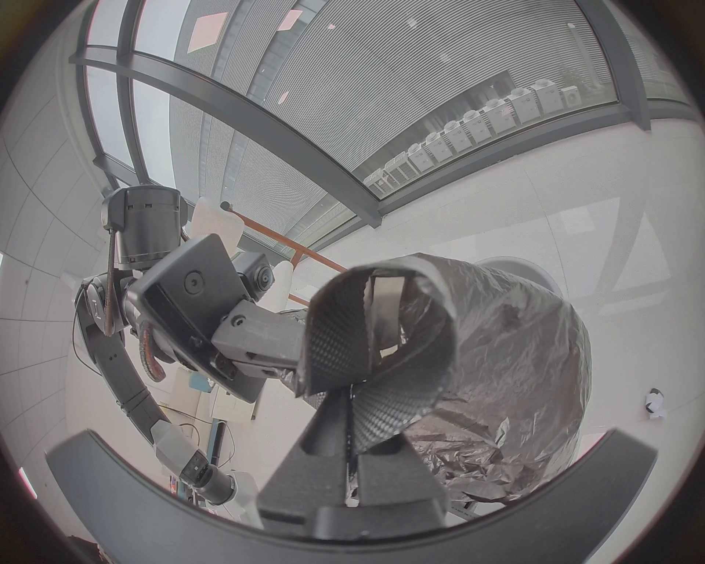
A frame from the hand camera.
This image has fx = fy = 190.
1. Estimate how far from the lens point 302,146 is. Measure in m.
0.766 metres
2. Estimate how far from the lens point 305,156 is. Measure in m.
0.783 metres
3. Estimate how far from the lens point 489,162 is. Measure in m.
0.545 metres
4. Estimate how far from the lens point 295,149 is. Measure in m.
0.753 metres
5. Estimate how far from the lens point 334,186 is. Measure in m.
0.866 metres
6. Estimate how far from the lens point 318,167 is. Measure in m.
0.819 metres
